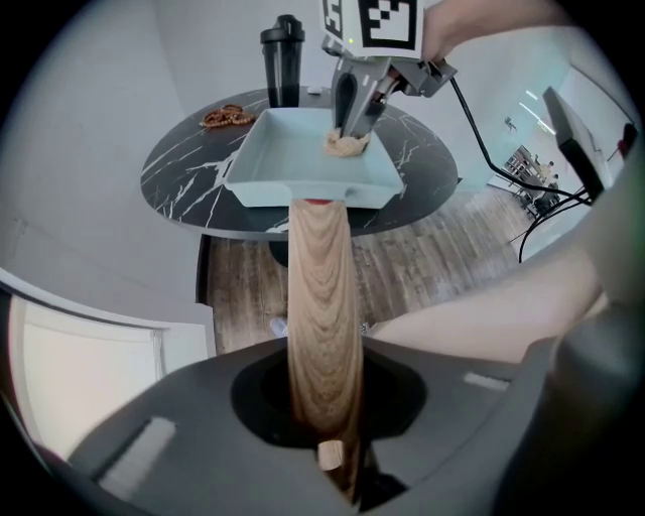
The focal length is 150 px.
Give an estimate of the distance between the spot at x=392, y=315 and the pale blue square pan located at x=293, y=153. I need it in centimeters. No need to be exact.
90 centimeters
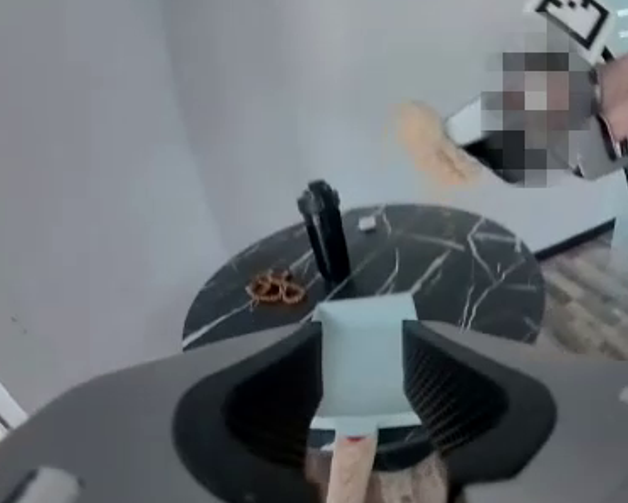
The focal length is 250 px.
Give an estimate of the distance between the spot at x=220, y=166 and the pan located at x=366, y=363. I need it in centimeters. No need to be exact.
105 centimeters
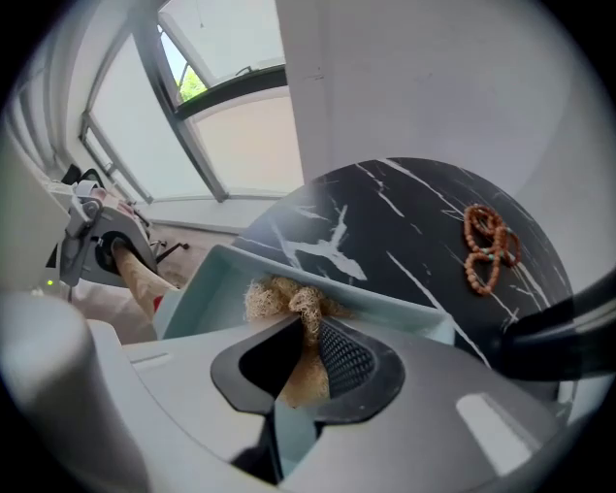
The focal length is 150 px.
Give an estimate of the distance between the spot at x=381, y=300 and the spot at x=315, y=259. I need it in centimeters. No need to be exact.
7 centimeters
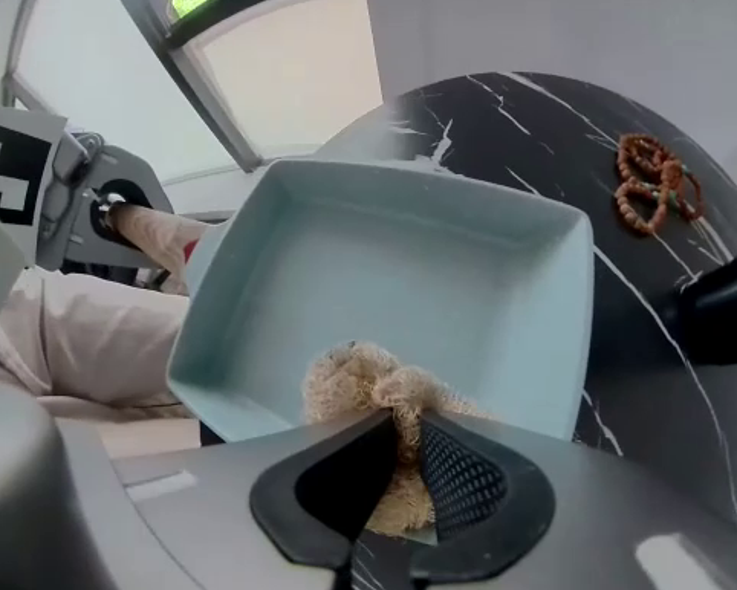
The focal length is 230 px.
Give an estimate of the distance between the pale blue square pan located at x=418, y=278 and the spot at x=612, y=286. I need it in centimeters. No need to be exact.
13 centimeters
